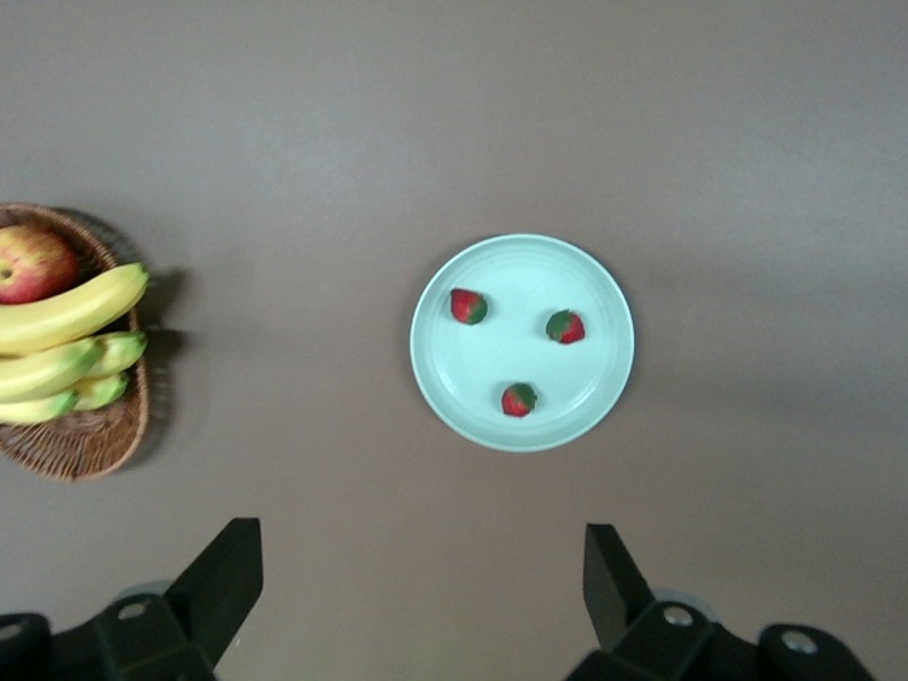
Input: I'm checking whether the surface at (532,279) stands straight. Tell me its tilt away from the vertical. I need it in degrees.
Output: 86°
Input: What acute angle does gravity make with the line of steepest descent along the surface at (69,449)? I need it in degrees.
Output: 61°
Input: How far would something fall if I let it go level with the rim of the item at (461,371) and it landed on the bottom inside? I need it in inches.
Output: 0.9 in
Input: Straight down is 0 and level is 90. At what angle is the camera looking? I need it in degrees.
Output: 14°
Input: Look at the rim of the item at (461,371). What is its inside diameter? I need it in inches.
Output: 7.5 in
